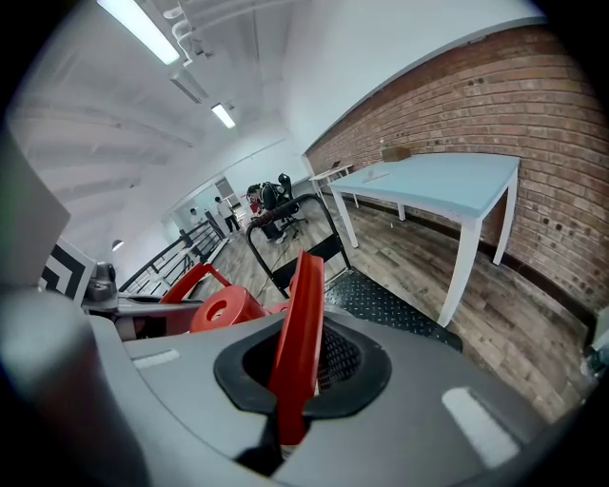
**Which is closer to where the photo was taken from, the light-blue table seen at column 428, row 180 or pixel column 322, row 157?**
The light-blue table seen at column 428, row 180, I think.

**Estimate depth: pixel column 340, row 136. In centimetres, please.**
About 192.8 centimetres.

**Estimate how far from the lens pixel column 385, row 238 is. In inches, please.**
It's roughly 56.2 inches from the lens.

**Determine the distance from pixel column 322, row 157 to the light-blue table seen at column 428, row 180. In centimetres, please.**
Close to 310.7 centimetres.

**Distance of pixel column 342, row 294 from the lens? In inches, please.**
Around 35.4 inches.

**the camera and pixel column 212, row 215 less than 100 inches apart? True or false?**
false

